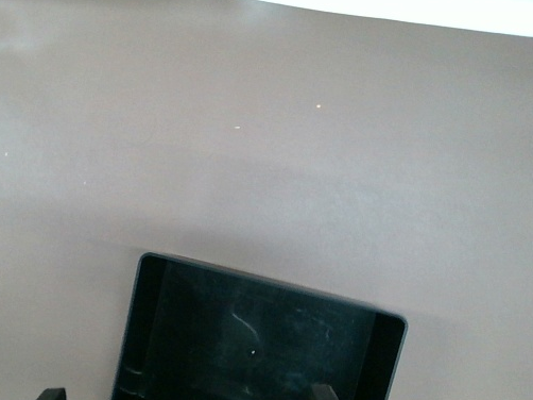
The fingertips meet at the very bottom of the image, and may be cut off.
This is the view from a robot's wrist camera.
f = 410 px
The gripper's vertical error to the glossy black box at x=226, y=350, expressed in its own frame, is 144 millimeters down.
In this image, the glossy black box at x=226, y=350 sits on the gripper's right.
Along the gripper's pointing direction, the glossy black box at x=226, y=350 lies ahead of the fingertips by 416 millimeters.
